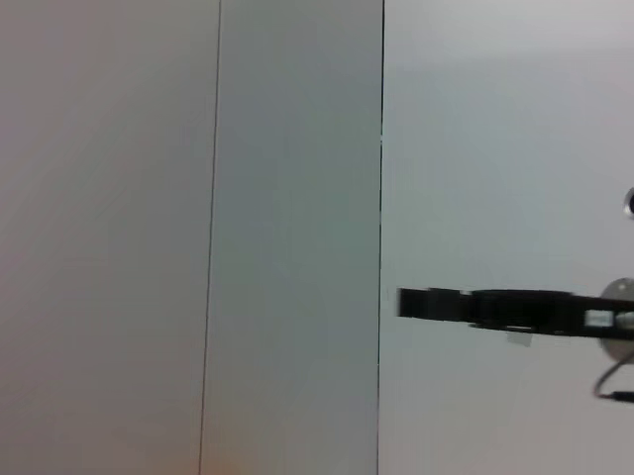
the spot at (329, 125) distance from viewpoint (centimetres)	78.1
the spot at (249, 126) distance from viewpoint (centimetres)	62.2
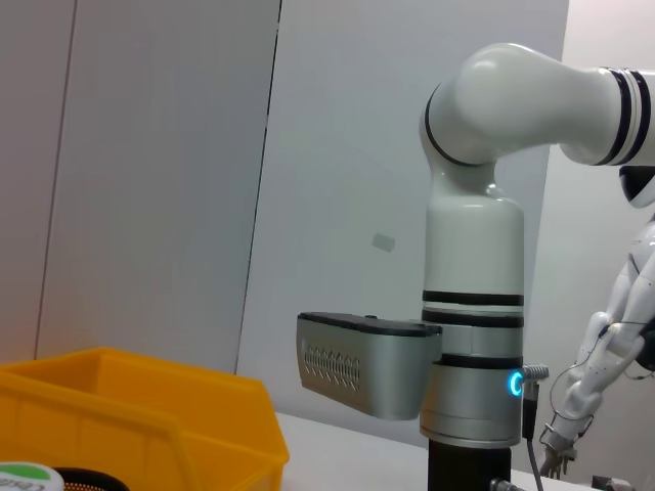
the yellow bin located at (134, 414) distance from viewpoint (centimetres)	45.4
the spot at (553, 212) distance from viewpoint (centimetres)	248.4
